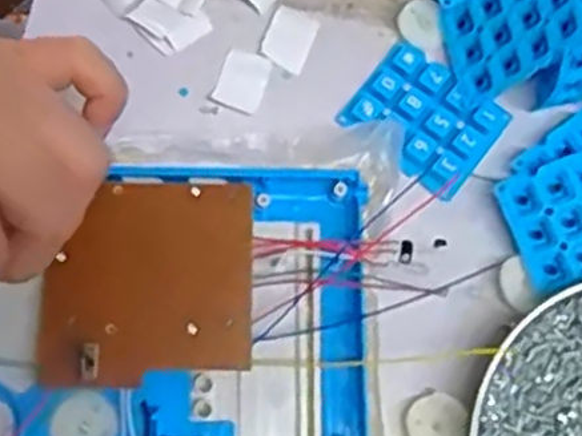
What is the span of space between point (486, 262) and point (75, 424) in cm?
17.2

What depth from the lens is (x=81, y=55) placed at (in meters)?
0.293

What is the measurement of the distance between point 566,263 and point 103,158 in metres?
0.188

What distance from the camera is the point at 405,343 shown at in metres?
0.354

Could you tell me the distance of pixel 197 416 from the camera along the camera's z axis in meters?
0.306

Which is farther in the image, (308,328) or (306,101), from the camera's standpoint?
(306,101)

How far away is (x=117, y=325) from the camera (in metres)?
0.304

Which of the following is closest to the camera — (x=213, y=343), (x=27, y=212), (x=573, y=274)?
(x=27, y=212)

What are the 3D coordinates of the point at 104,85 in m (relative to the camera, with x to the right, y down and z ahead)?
(-0.065, -0.046, 0.295)

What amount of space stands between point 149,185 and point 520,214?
0.149m

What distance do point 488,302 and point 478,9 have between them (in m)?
0.125

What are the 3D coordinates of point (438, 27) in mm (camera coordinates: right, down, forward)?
(65, -85, 380)

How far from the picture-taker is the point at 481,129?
1.205 feet

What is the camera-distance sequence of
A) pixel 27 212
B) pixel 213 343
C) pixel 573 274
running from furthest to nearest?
1. pixel 573 274
2. pixel 213 343
3. pixel 27 212

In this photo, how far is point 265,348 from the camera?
0.312 meters

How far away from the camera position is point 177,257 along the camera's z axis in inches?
12.32

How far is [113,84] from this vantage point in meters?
0.296

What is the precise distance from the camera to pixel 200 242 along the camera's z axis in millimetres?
315

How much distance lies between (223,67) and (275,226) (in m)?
0.087

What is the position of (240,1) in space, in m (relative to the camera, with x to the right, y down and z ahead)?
(-0.023, -0.096, 0.379)

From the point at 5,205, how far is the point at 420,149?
0.575ft

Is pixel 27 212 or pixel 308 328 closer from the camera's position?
pixel 27 212

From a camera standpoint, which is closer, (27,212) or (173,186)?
(27,212)
